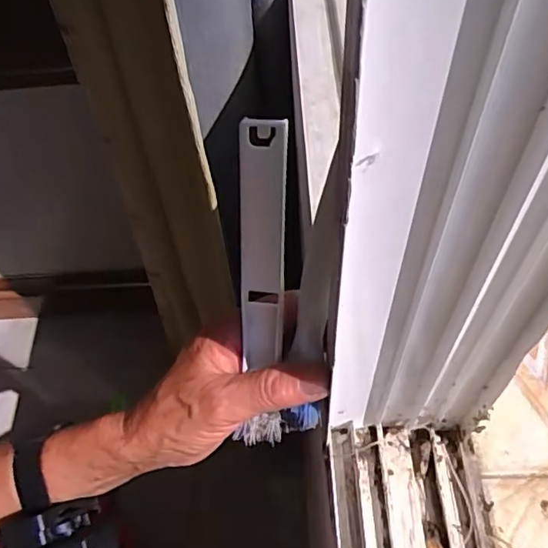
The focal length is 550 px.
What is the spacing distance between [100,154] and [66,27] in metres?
0.390

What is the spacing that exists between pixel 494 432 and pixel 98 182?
946 millimetres

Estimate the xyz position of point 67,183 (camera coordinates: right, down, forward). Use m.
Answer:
(-0.412, -0.179, 1.106)

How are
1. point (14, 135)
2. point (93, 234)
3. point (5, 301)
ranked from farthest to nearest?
point (5, 301), point (93, 234), point (14, 135)

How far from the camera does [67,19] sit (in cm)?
62.4

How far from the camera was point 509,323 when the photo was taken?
212 mm

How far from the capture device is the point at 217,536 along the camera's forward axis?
1334 mm

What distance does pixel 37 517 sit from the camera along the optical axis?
28.3cm

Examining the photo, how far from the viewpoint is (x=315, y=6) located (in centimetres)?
54.3

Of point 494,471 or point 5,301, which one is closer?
point 494,471

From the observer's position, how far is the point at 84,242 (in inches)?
50.09

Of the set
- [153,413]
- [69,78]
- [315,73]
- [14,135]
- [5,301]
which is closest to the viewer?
[153,413]

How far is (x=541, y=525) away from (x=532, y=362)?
9.4 cm

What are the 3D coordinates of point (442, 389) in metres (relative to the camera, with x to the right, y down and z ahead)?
(0.082, 0.057, 0.270)

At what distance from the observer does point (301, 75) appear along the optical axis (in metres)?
0.484

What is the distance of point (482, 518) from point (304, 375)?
135 millimetres

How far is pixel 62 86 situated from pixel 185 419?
763 millimetres

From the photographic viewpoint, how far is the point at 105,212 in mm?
1186

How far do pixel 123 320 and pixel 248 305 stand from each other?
1234mm

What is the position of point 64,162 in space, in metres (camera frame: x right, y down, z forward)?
(-0.398, -0.211, 1.052)

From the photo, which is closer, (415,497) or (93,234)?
(415,497)

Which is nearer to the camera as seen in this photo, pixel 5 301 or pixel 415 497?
pixel 415 497

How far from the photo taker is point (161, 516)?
1337 millimetres
